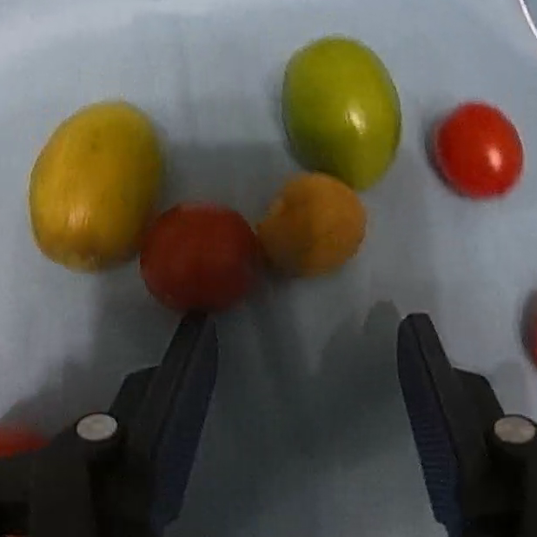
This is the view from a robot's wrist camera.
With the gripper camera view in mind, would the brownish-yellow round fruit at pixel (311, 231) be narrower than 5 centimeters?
yep
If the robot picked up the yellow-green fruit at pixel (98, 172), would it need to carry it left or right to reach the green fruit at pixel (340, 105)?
right
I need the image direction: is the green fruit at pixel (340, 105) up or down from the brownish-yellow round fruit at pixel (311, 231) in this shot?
up
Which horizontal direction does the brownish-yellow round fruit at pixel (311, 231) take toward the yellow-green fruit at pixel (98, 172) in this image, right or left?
left
